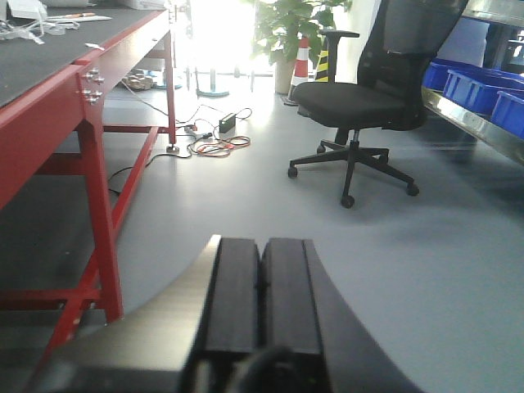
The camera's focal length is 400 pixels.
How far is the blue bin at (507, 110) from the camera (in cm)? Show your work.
True size ≈ 17.2 cm
Edges: (507, 92), (507, 129)
Apparent size = 129 − 92 = 37 px
Distance from the camera = focal length × true size / apparent size = 400 × 17.2 / 37 = 185.9 cm
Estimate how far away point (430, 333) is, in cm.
123.5
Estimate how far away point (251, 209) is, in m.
1.830
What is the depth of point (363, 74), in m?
2.186
